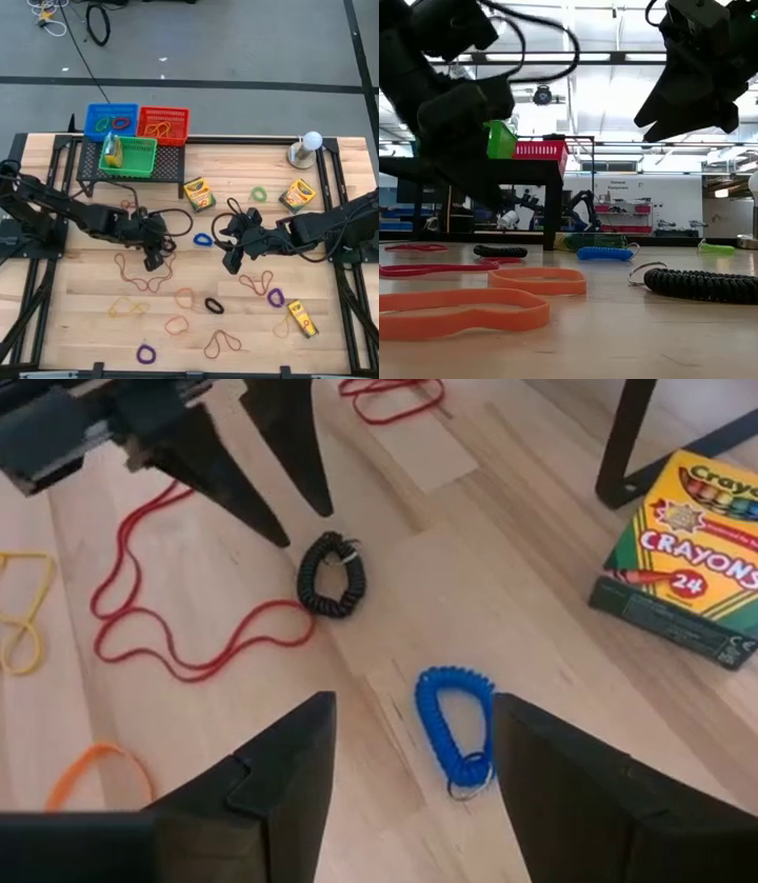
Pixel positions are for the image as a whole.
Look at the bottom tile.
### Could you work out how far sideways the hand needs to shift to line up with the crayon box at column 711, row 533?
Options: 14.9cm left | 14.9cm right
14.9cm right

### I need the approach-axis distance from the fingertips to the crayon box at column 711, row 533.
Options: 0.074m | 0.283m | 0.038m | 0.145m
0.145m

